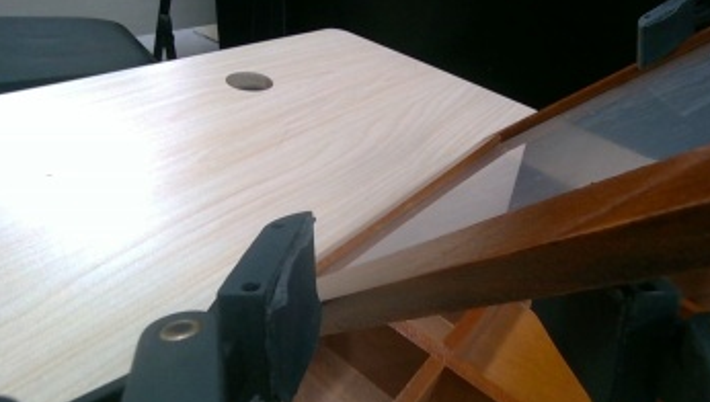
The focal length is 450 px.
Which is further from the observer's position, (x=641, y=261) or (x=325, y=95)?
(x=325, y=95)

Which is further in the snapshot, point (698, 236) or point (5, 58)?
point (5, 58)

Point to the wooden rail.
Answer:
(583, 226)

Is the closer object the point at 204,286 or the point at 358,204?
the point at 204,286

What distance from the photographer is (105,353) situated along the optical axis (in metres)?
0.224

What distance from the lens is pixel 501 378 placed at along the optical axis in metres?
0.239

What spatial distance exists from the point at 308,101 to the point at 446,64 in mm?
769

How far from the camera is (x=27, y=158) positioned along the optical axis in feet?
1.103

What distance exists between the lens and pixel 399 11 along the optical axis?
1.198m

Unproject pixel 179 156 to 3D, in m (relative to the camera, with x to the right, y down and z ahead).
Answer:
(-0.140, -0.035, 0.366)

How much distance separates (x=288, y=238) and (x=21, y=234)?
265mm

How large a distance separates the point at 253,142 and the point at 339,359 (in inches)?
8.96

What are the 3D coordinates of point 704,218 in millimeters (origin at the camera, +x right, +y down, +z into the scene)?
(41, 2, 50)

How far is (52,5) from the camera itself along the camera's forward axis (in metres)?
1.538

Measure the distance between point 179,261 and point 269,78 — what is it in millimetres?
293

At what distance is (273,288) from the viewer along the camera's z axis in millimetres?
77

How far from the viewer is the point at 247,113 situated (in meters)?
0.438

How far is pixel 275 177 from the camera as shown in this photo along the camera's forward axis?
0.362 meters
